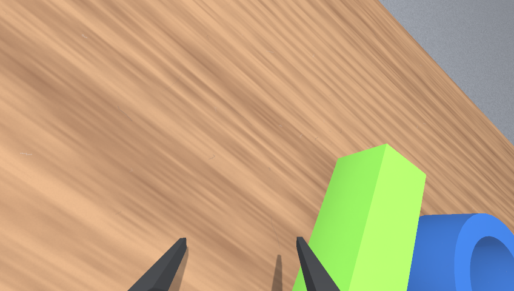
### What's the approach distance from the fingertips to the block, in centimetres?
2.1 cm in the pointing direction.

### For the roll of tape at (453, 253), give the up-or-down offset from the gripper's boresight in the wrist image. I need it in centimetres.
Moving 3.5 cm down aligns it.

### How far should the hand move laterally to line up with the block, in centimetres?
8.0 cm right, approximately.

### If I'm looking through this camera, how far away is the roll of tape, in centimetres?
20.5 cm from the camera.

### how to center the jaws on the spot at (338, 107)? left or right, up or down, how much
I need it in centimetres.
Adjust 8.7 cm right and 7.6 cm up.

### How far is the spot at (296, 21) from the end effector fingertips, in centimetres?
Around 21.5 cm to the spot at (296, 21).

